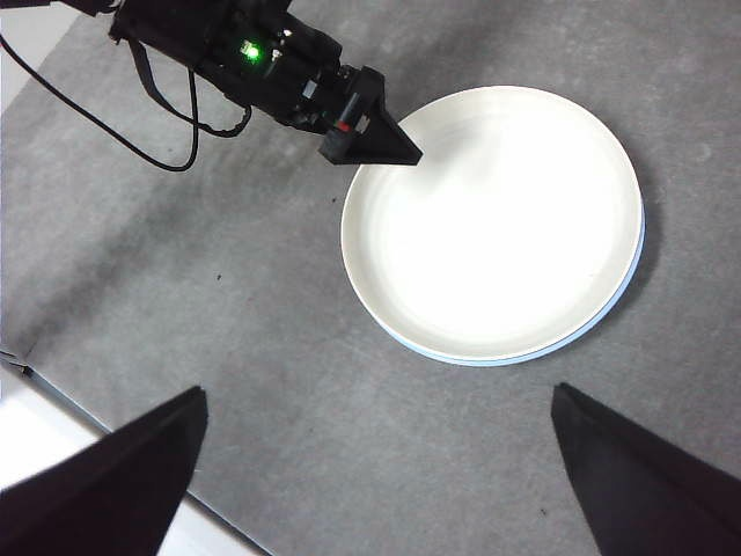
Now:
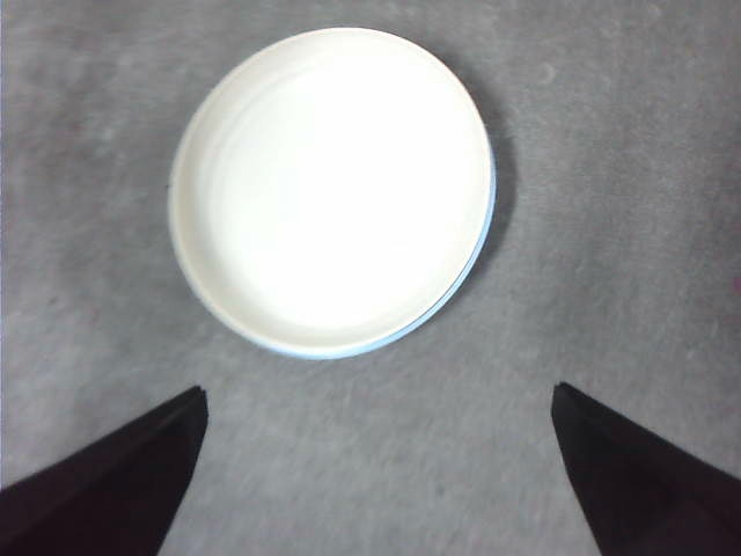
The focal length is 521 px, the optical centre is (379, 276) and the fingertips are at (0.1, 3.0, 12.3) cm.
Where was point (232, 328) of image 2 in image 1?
[373, 323]
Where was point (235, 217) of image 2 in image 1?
[391, 233]
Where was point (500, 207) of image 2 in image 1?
[642, 264]
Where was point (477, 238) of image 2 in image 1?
[618, 286]
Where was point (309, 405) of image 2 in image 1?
[428, 408]
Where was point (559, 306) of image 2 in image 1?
[690, 365]
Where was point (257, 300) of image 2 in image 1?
[397, 305]
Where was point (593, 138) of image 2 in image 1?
out of view
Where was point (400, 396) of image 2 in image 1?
[516, 417]
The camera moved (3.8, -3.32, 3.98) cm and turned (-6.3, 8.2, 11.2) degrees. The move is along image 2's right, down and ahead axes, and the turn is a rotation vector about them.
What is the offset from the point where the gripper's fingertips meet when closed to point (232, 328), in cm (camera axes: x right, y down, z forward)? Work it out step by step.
In image 1: (373, 323)
Lens distortion: small
Without the rotation = (373, 323) rotated by (6.3, -8.2, -11.2) degrees = (302, 274)
Parallax in x = 302 − 232 = 70 px
Pixels from centre = 302 − 379 = -77 px
Depth = (focal length × move right − pixels from centre × move ahead) / parallax = (521 × 3.8 − (-77) × 3.98) / 70 = (1979.8 − (-306.46)) / 70 = 2286.26 / 70 = 32.7 cm
Right of the camera = (x − centre x) × depth / focal length = (232 − 379) × 32.7 / 521 = -9.2 cm
Down from the camera = (y − centre y) × depth / focal length = (328 − 276) × 32.7 / 521 = 3.3 cm
From the fingertips = (right, down, depth) − fingertips = (-9.2, 3.3, 32.7) − (0.1, 3.0, 12.3) = (-9.3, 0.3, 20.4) cm
Would the fingertips close on that exact spot? no
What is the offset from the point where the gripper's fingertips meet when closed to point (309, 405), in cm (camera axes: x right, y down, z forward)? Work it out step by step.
In image 1: (428, 408)
Lens distortion: small
Without the rotation = (428, 408) rotated by (6.3, -8.2, -11.2) degrees = (372, 344)
Parallax in x = 372 − 309 = 63 px
Pixels from centre = 372 − 379 = -7 px
Depth = (focal length × move right − pixels from centre × move ahead) / parallax = (521 × 3.8 − (-7) × 3.98) / 63 = (1979.8 − (-27.86)) / 63 = 2007.66 / 63 = 31.9 cm
Right of the camera = (x − centre x) × depth / focal length = (309 − 379) × 31.9 / 521 = -4.3 cm
Down from the camera = (y − centre y) × depth / focal length = (405 − 276) × 31.9 / 521 = 7.9 cm
From the fingertips = (right, down, depth) − fingertips = (-4.3, 7.9, 31.9) − (0.1, 3.0, 12.3) = (-4.4, 4.9, 19.6) cm
Would the fingertips close on that exact spot? no
